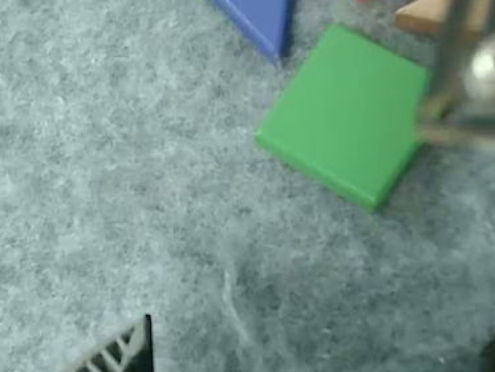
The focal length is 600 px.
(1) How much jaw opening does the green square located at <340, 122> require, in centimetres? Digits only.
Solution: 3.4
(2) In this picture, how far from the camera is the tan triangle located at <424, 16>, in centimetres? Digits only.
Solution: 14.4
